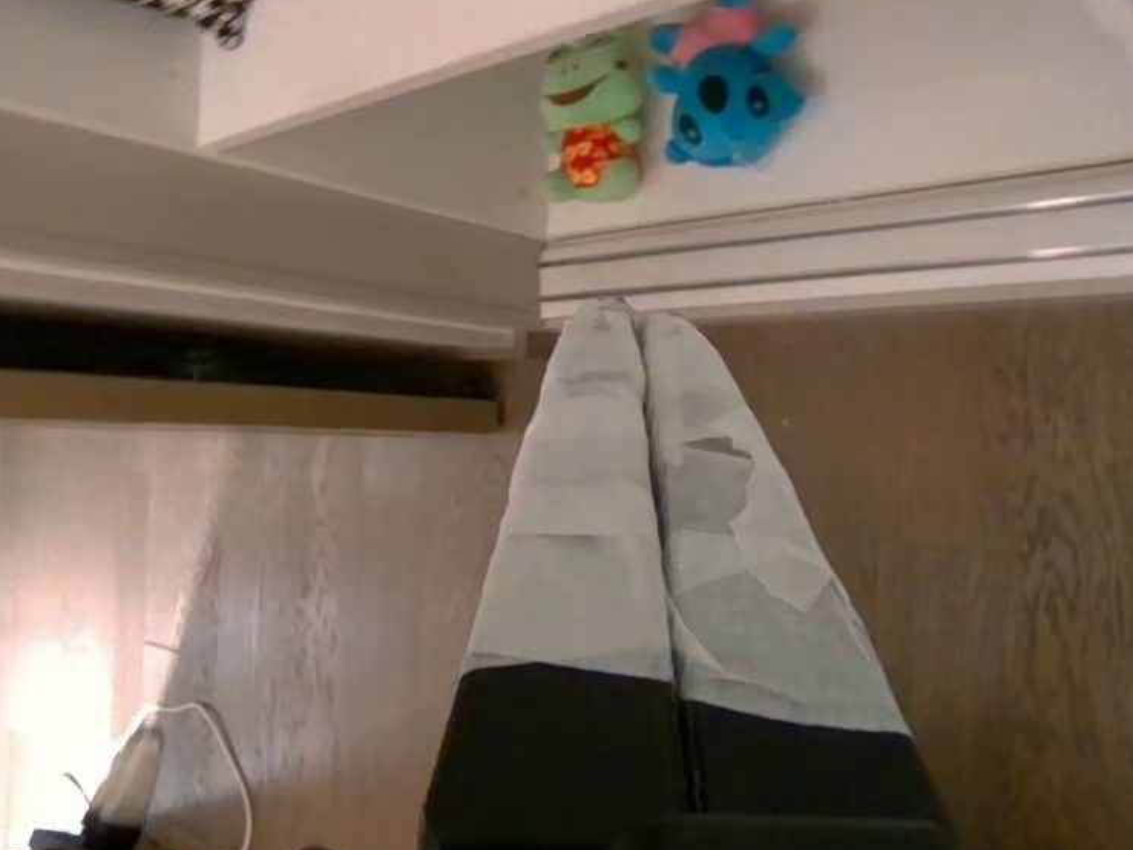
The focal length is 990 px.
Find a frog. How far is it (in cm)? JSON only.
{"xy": [594, 69], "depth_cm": 103.2}
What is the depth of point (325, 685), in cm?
151.9
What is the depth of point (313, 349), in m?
1.178
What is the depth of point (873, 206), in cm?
91.6
